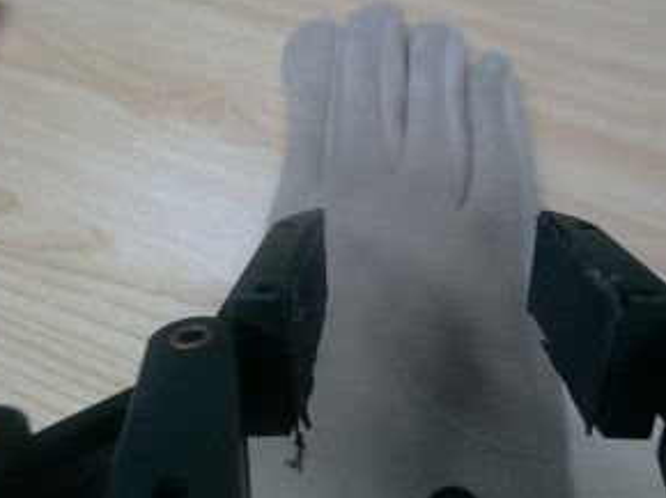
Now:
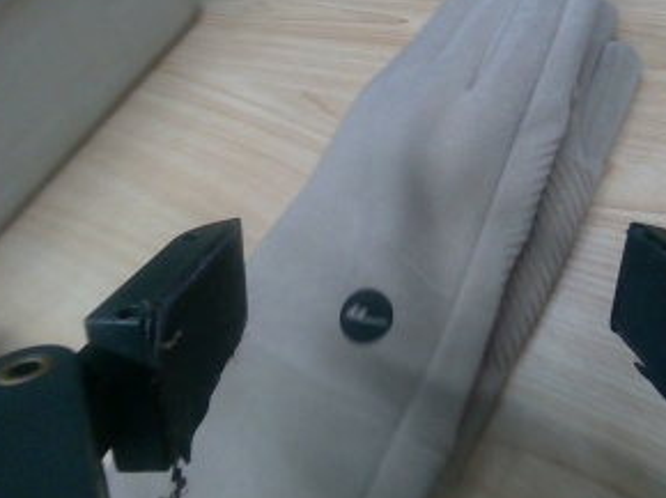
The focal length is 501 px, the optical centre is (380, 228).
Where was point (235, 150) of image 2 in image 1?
out of view
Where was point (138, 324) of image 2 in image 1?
on the gripper
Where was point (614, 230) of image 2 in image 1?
out of view
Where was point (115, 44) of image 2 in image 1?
out of view
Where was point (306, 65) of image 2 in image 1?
out of view
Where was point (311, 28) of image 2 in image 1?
out of view
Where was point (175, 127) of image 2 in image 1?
out of view
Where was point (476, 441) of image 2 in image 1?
out of view
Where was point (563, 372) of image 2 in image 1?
out of view
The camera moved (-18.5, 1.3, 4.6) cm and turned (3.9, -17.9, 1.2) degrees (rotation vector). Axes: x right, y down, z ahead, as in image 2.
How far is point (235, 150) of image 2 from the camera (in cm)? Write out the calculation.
Same point in image 1: out of view, so can't triangulate
Depth ≈ 22.9 cm
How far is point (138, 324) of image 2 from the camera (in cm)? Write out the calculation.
Same point in image 1: it moves with the camera, so can't triangulate
Depth ≈ 6.4 cm
